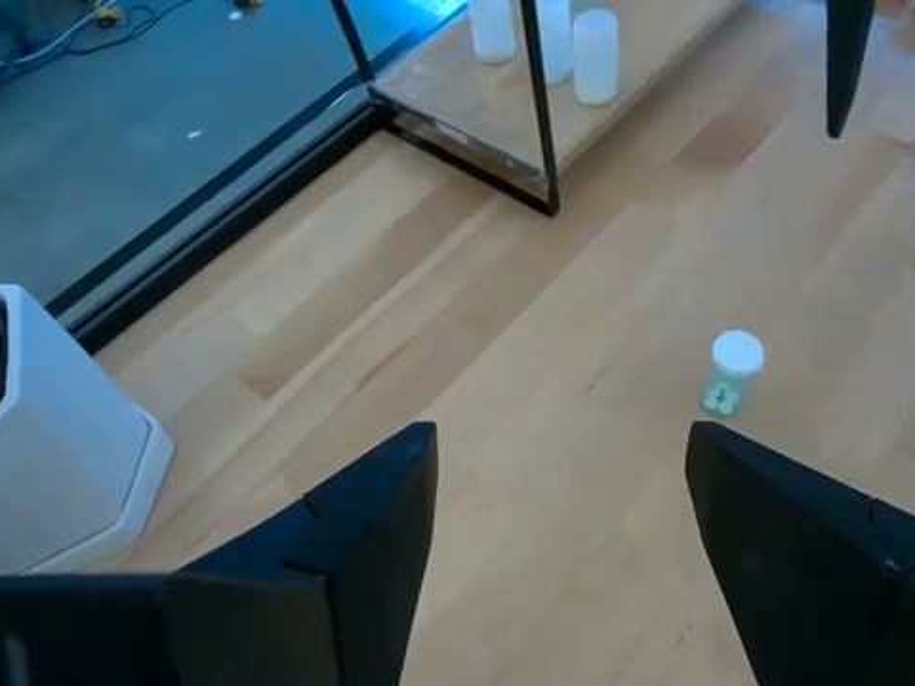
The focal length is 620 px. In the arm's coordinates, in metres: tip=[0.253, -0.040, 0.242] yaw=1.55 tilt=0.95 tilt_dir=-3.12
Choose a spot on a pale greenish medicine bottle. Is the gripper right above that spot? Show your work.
Pale greenish medicine bottle: pixel (736, 351)
Spot straight below the gripper: (553, 660)
Gap right in the picture: about 0.104 m
Gap up in the picture: about 0.139 m
Picture right, in the arm's axes = (cos(yaw), sin(yaw)) = (cos(1.55), sin(1.55)) = (0.021, 1.000)
Picture up, in the arm's axes = (-sin(yaw), cos(yaw)) = (-1.000, 0.021)
Move = gap right * picture right + gap up * picture up = 0.104 * (0.021, 1.000) + 0.139 * (-1.000, 0.021) = (-0.137, 0.107) m
Goal = tip + move = (0.253, -0.040) + (-0.137, 0.107) = (0.116, 0.067) m
Length of the move = sqrt((-0.137)^2 + 0.107^2) = 0.174 m
Lined up (within 0.02 m)? 0.174 >= 0.02, so no
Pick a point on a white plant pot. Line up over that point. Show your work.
White plant pot: pixel (29, 504)
Spot straight below the gripper: (553, 660)
Gap right in the picture: about -0.271 m
Gap up in the picture: about 0.066 m
Picture right, in the arm's axes = (cos(yaw), sin(yaw)) = (cos(1.55), sin(1.55)) = (0.021, 1.000)
Picture up, in the arm's axes = (-sin(yaw), cos(yaw)) = (-1.000, 0.021)
Move = gap right * picture right + gap up * picture up = -0.271 * (0.021, 1.000) + 0.066 * (-1.000, 0.021) = (-0.072, -0.270) m
Goal = tip + move = (0.253, -0.040) + (-0.072, -0.270) = (0.181, -0.310) m
Length of the move = sqrt((-0.072)^2 + (-0.270)^2) = 0.279 m
Already lined up (within 0.02 m)? 0.279 >= 0.02, so no
